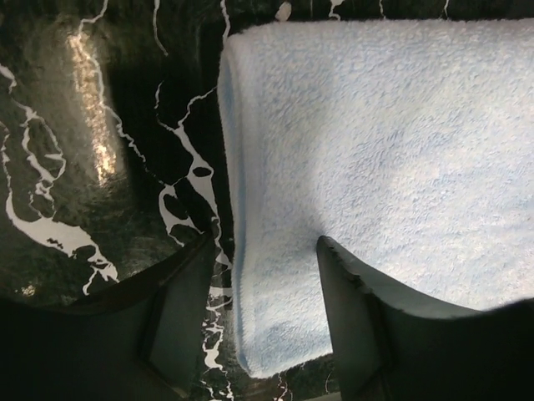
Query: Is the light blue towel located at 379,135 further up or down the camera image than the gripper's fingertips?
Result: Up.
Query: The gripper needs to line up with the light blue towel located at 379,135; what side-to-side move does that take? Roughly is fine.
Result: Right by 4 centimetres.
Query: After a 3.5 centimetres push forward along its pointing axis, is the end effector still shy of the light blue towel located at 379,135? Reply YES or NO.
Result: NO.
